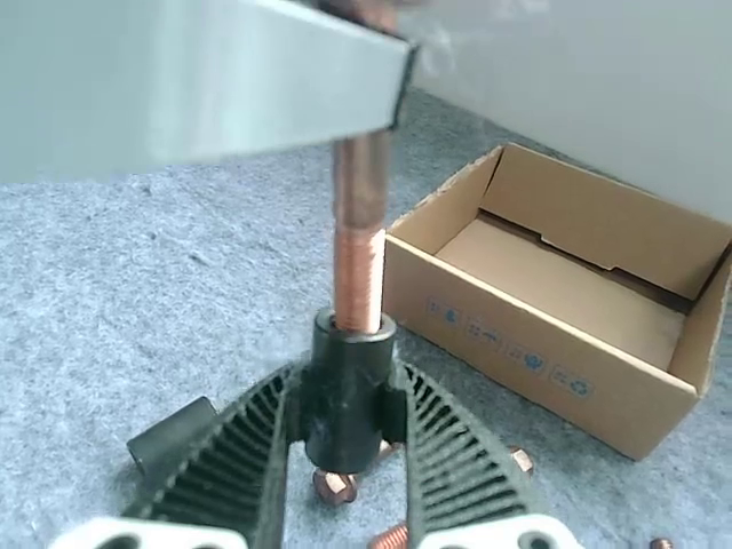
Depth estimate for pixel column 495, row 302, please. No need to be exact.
The camera is 23 centimeters from pixel column 495, row 302.
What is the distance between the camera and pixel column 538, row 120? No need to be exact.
The depth is 48 centimeters.
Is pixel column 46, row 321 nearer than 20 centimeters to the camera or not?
no
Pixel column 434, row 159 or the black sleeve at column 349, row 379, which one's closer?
The black sleeve at column 349, row 379.
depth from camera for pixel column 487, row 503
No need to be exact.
Approximately 8 centimeters.
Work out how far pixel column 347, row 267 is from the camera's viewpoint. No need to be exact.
Close to 10 centimeters.
